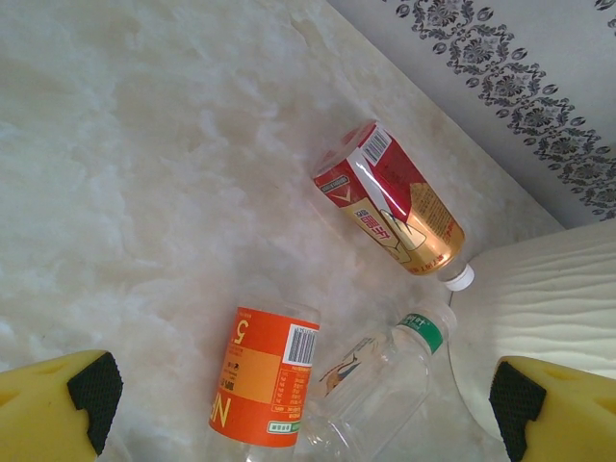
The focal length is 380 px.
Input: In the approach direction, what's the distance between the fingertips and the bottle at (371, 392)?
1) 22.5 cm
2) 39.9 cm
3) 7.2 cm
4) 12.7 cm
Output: 4
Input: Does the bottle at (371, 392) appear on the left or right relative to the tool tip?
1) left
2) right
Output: 2
